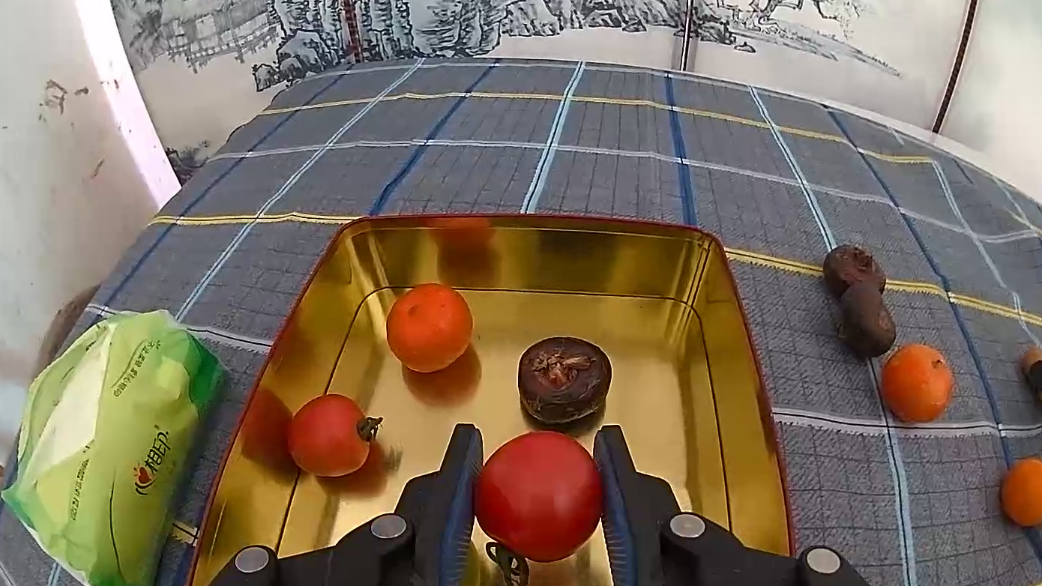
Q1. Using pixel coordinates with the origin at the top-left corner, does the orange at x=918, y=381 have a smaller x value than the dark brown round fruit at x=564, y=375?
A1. No.

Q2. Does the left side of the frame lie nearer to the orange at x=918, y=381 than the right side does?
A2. No.

